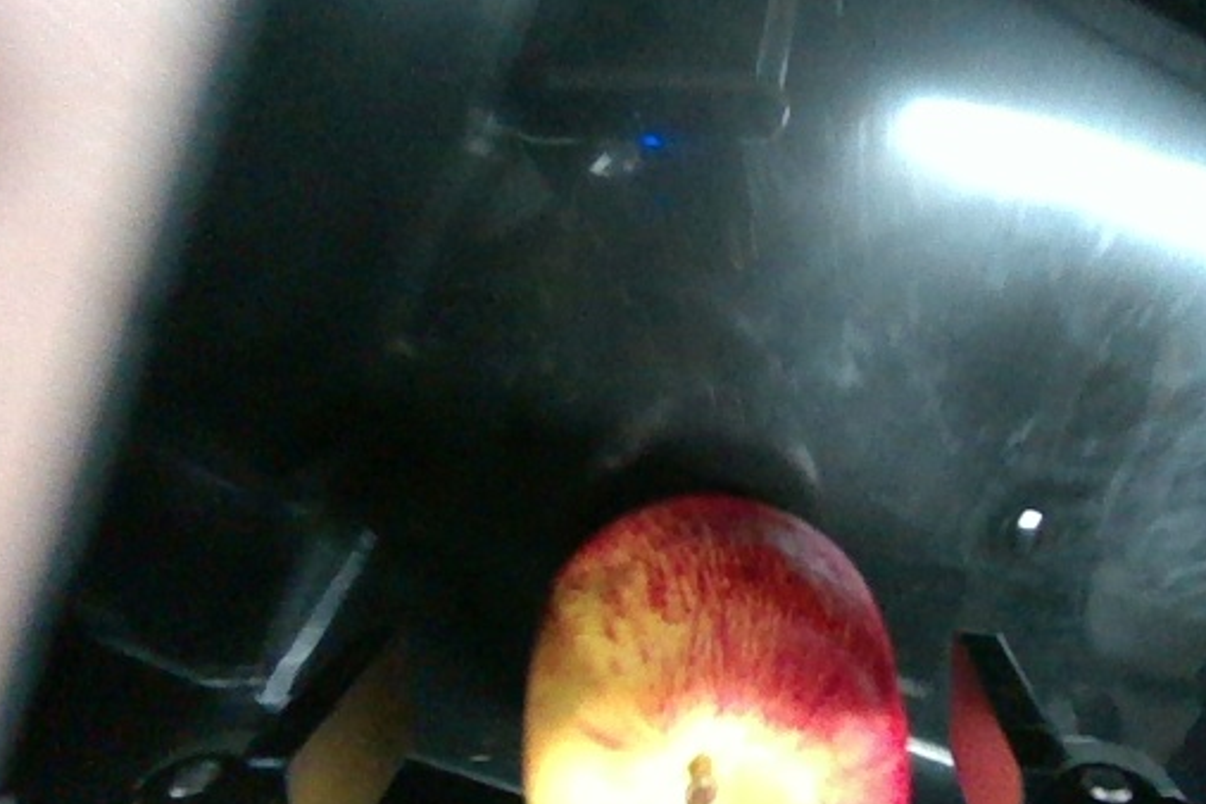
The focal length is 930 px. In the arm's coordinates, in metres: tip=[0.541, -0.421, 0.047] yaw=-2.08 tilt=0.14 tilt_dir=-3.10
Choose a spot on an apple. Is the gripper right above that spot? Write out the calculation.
Apple: at (717, 729)
Spot straight below the gripper: (680, 682)
Offset right in the picture ≈ 0.006 m
Offset up in the picture ≈ 0.004 m
Picture right, in the arm's axes = (cos(yaw), sin(yaw)) = (cos(-2.08), sin(-2.08)) = (-0.487, -0.873)
Picture up, in the arm's axes = (-sin(yaw), cos(yaw)) = (0.873, -0.487)
Move = offset right × picture right + offset up × picture up = 0.006 × (-0.487, -0.873) + 0.004 × (0.873, -0.487) = (0.001, -0.007) m
Goal = tip + move = (0.541, -0.421) + (0.001, -0.007) = (0.542, -0.428) m
Length of the move = √(0.001² + (-0.007)²) = 0.007 m
Lined up (within 0.02 m)? 0.007 < 0.02, so yes
